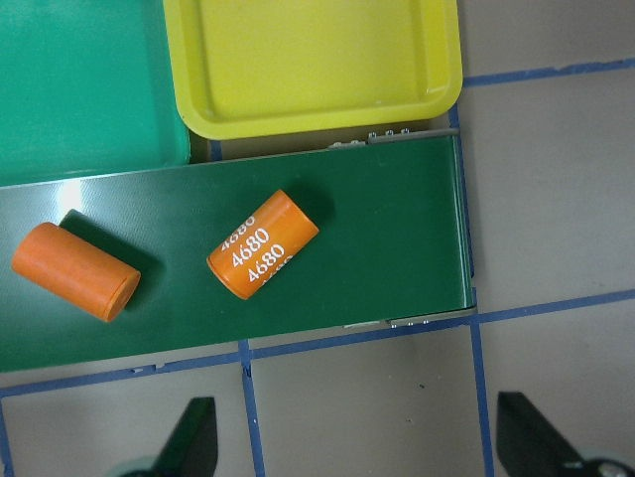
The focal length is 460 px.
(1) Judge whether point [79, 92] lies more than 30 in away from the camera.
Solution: No.
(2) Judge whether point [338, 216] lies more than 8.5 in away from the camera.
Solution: Yes.
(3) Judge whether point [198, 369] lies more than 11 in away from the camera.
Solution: Yes.
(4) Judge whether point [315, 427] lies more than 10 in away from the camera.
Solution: Yes.
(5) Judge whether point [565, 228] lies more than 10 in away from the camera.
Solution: Yes.
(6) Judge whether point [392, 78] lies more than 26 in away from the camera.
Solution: No.
